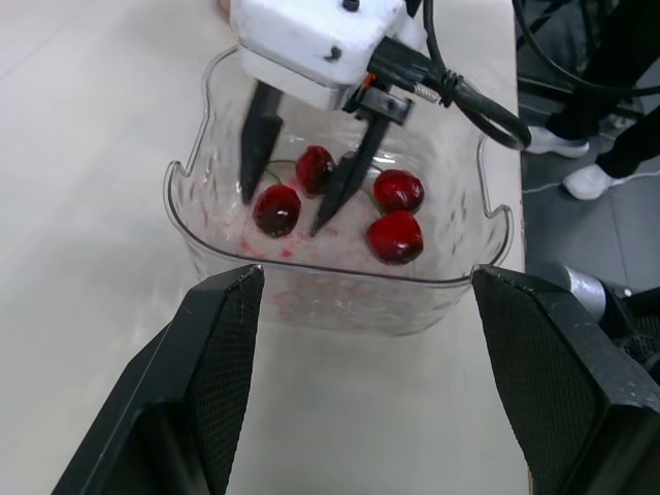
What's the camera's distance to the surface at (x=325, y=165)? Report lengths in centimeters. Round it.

Around 25cm.

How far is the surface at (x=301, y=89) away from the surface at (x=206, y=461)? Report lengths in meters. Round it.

It's about 0.11m.

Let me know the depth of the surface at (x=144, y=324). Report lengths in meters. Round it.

0.20m from the camera.

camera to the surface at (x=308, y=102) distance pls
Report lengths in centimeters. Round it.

That's 13cm.

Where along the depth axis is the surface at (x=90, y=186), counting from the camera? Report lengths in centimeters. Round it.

The camera is 24cm from the surface at (x=90, y=186).

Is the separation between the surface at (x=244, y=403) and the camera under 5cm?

no

